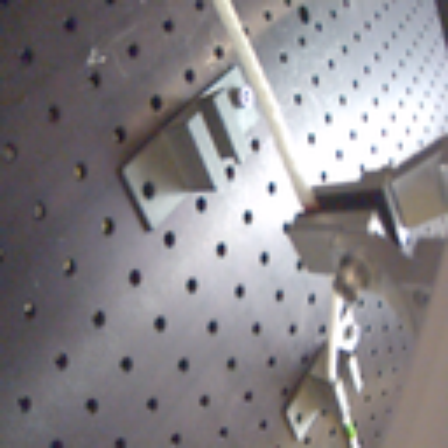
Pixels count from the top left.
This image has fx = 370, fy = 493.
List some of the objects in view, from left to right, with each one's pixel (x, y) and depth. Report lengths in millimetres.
- gray metal bracket: [197, 148]; 172 mm
- gray metal bracket: [313, 397]; 265 mm

